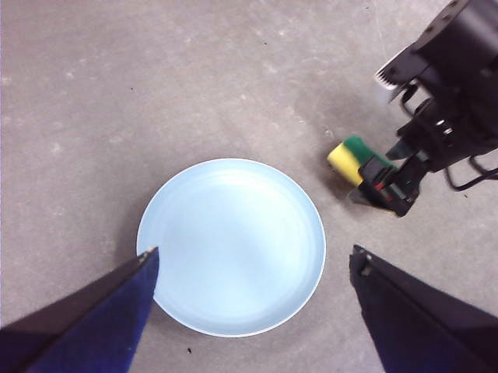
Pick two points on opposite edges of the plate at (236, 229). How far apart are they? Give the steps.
Actual span ≈ 19.6 cm
Edge pixels: (201, 163), (264, 331)
Apparent span = √((264 - 201)² + (331 - 163)²) = 179 px
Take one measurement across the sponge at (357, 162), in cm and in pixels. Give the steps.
Actual span ≈ 4.6 cm
Edge pixels: (344, 177), (370, 149)
Apparent span = √((370 - 344)² + (177 - 149)²) = 38 px
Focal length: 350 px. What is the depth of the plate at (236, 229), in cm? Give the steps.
Distance from the camera = focal length · actual span / apparent span = 350 · 19.6 / 179 = 38.3 cm
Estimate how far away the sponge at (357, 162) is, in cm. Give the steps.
Distance from the camera = focal length · actual span / apparent span = 350 · 4.6 / 38 = 42.4 cm
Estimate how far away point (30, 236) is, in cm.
37.7
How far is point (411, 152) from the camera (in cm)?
36.7
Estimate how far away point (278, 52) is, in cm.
56.3
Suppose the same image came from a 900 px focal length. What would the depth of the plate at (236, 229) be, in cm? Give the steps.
Distance from the camera = focal length · actual span / apparent span = 900 · 19.6 / 179 = 98.5 cm
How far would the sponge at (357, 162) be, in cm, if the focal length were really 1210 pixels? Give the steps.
Distance from the camera = focal length · actual span / apparent span = 1210 · 4.6 / 38 = 146.5 cm
